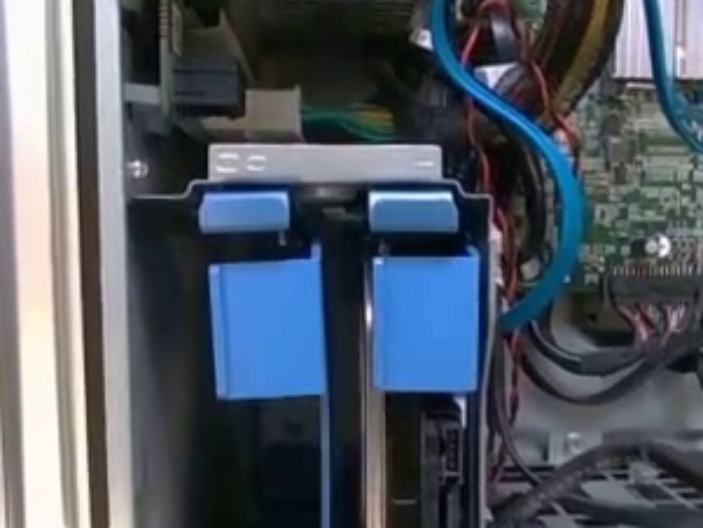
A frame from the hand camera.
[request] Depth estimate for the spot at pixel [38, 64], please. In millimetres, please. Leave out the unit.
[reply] 329
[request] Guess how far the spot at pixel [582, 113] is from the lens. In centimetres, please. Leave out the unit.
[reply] 31.4
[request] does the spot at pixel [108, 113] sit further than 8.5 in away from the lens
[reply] No
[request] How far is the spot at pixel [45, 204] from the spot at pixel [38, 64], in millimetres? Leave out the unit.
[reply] 48
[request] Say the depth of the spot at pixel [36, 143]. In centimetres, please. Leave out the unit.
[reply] 32.8
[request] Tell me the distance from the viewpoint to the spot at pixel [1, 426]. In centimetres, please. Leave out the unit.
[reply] 32.6
